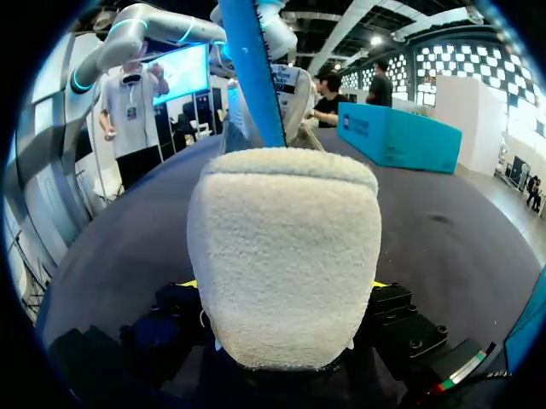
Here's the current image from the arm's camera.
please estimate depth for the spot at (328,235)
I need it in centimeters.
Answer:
Approximately 4.7 cm.
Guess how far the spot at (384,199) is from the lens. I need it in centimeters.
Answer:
About 24.4 cm.
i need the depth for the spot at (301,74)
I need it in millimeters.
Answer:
It's roughly 123 mm from the lens.
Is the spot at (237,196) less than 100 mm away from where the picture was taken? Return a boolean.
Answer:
True
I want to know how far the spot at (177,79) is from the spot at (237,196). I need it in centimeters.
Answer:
That's roughly 232.4 cm.
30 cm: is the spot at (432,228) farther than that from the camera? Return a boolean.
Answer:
False
